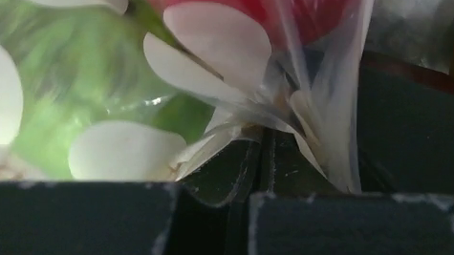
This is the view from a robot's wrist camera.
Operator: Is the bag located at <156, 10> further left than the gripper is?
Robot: yes
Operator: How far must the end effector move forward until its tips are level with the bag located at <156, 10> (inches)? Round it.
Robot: 1 inch
